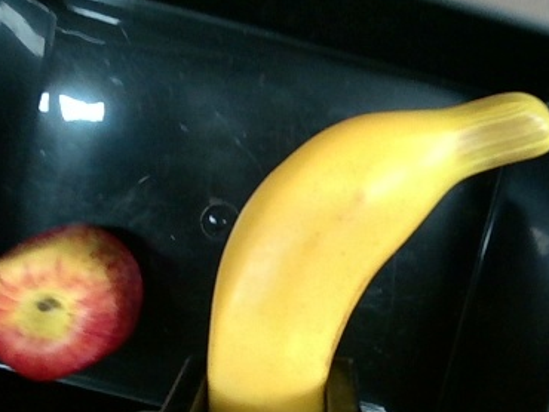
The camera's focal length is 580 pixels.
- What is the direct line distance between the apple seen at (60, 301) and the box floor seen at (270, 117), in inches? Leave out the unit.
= 5.6
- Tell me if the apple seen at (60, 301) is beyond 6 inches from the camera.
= Yes.
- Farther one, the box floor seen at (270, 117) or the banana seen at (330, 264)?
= box floor
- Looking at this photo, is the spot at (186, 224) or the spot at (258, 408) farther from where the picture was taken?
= spot at (186, 224)
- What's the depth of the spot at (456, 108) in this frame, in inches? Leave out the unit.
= 5.6
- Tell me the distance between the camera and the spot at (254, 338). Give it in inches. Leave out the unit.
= 5.3
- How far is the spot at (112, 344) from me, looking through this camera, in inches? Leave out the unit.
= 10.6
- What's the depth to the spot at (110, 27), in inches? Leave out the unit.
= 12.5
